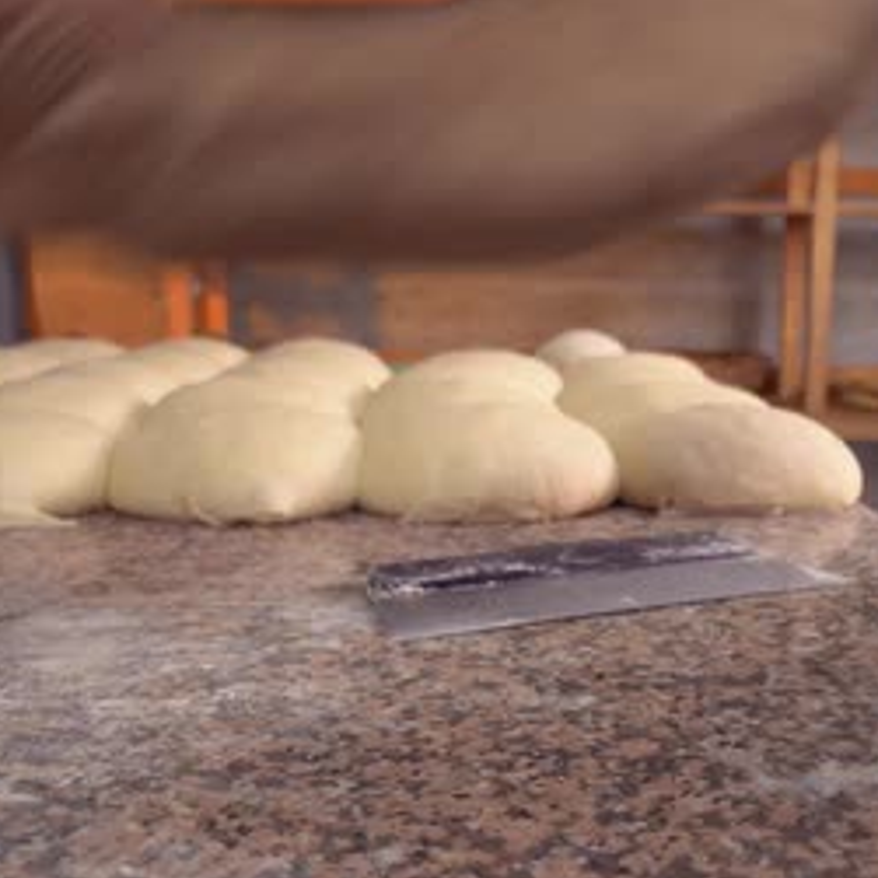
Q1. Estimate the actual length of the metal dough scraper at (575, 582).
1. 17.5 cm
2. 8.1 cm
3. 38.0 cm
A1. 1. 17.5 cm

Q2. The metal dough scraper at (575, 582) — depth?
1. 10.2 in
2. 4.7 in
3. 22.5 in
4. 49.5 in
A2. 3. 22.5 in

